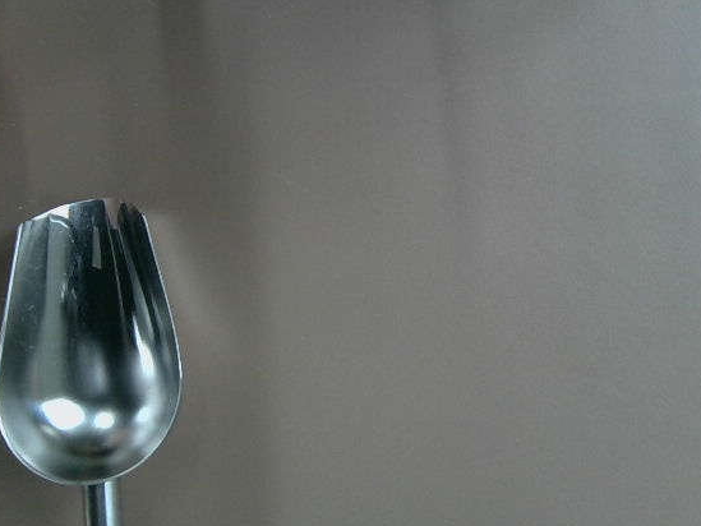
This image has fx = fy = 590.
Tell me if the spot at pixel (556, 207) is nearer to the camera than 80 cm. yes
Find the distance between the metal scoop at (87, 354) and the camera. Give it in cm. The depth is 30.1 cm.
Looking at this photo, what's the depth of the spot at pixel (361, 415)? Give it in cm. Roughly 33.7 cm.
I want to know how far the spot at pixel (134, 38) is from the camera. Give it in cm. Looks like 32.0 cm.
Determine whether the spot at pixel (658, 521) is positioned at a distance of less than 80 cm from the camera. yes
